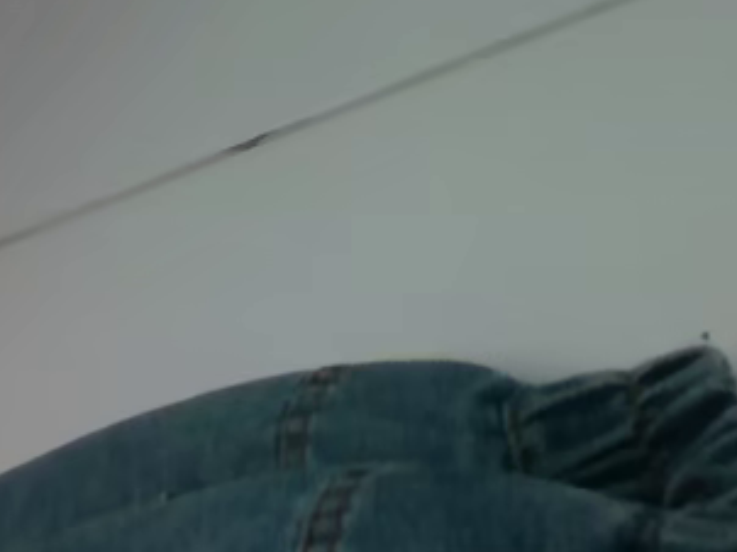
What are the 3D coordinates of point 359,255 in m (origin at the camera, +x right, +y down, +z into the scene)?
(-0.002, -0.005, 0.377)

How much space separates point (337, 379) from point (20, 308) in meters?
0.175

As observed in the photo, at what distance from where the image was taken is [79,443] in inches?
14.35

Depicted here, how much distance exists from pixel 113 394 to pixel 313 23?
14.4cm

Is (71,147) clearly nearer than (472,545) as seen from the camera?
No

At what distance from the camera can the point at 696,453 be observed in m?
0.255

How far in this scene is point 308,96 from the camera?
0.446m

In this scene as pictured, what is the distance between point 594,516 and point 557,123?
157 mm

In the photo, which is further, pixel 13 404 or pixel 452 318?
pixel 13 404

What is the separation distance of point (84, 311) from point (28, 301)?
3.1cm

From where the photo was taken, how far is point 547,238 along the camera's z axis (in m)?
0.339

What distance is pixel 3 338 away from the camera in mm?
454

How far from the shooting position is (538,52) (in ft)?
1.283

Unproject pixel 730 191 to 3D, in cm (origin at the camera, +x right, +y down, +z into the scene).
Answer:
(7.8, -1.8, 31.4)

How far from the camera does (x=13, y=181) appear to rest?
0.525 metres

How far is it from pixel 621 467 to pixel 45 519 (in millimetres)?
153

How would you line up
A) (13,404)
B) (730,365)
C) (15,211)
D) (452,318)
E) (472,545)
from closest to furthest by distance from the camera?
(472,545) → (730,365) → (452,318) → (13,404) → (15,211)

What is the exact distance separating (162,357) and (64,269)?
77mm

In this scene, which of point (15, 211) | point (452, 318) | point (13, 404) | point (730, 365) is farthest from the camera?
point (15, 211)

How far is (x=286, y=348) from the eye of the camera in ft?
1.214

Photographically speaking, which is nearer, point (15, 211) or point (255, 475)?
point (255, 475)

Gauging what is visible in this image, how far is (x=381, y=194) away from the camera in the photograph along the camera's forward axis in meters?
0.389

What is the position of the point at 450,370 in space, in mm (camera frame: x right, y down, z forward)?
(17, 19, 300)
